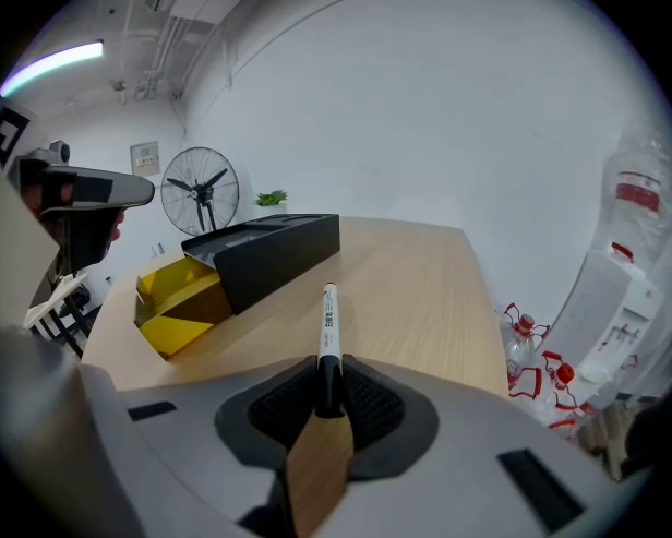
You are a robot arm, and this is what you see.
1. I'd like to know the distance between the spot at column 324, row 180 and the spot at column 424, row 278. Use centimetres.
77.4
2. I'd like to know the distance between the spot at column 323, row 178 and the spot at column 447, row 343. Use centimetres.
88.7
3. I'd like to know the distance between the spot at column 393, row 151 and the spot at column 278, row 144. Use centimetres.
70.9
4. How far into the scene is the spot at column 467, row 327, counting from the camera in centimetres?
14.4
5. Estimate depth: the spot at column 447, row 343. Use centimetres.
13.1
